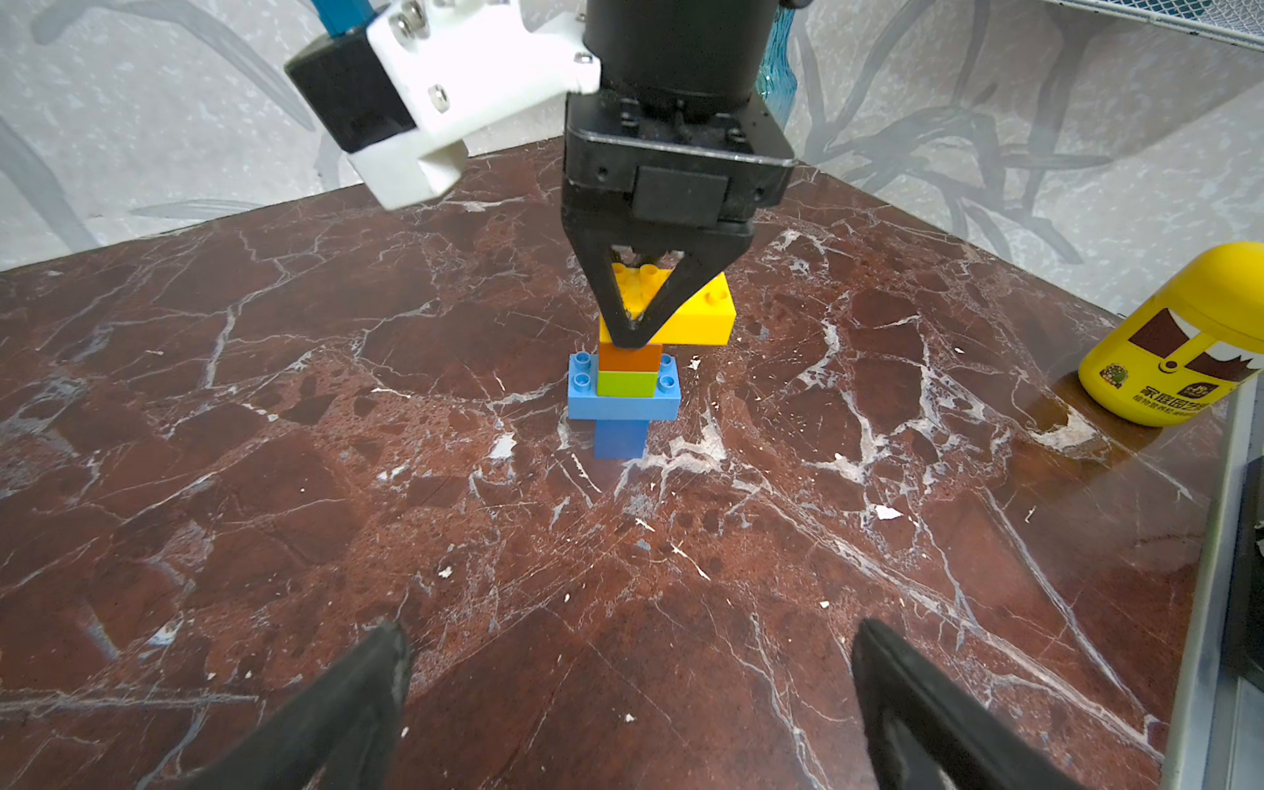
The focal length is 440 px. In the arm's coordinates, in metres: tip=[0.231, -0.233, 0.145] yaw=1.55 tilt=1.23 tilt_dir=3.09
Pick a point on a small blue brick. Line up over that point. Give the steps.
Small blue brick: pixel (621, 437)
Going straight down, the gripper lands at: (602, 742)
Error right in the picture ≈ 0.005 m
Error up in the picture ≈ 0.143 m
Picture right, in the arm's axes = (cos(yaw), sin(yaw)) = (cos(1.55), sin(1.55)) = (0.021, 1.000)
Picture up, in the arm's axes = (-sin(yaw), cos(yaw)) = (-1.000, 0.021)
Move = error right × picture right + error up × picture up = 0.005 × (0.021, 1.000) + 0.143 × (-1.000, 0.021) = (-0.143, 0.008) m
New position = tip + move = (0.231, -0.233) + (-0.143, 0.008) = (0.088, -0.225) m
Length of the move = √((-0.143)² + 0.008²) = 0.143 m
Already lined up (within 0.02 m)? 0.143 ≥ 0.02, so no
